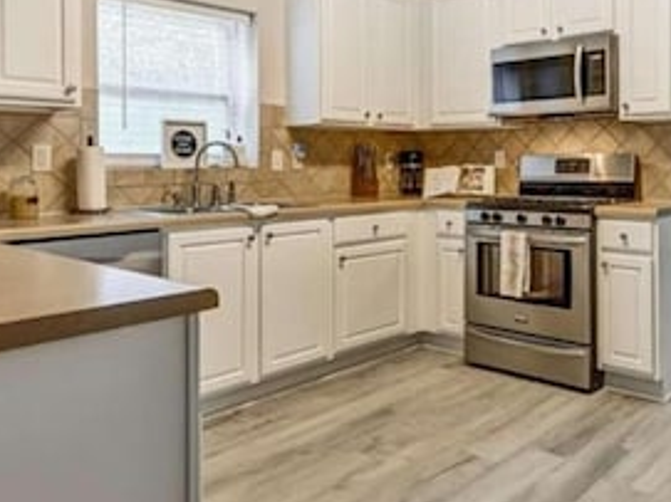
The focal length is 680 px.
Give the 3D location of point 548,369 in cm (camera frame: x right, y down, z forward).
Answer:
(111, 60, 352)

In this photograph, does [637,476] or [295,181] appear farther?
[295,181]

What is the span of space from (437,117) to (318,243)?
1.32 meters

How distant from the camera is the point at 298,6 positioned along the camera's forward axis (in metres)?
3.95

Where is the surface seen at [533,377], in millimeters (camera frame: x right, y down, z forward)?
(1056, 647, 3595)

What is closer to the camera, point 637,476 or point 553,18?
point 637,476

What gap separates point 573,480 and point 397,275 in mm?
1729

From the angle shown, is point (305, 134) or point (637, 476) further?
point (305, 134)

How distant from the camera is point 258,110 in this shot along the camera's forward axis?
3.99m

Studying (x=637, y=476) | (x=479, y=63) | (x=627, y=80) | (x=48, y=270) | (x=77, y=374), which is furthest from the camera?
(x=479, y=63)

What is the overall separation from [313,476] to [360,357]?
4.27 feet

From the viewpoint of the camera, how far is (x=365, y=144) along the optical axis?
4536 mm

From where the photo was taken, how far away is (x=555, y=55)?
3.57 meters

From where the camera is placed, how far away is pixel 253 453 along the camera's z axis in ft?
9.57

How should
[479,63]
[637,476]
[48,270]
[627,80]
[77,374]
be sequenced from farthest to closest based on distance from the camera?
[479,63]
[627,80]
[637,476]
[48,270]
[77,374]

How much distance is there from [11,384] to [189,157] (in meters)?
2.74

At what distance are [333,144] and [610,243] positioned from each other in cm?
188

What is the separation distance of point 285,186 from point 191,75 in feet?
2.74

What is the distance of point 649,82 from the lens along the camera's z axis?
3291 mm

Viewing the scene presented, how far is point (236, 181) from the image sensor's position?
391 centimetres

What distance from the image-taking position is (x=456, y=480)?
2590 mm

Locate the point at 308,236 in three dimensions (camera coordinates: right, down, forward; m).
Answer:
(-0.12, -0.10, 3.58)

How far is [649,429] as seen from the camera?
294cm
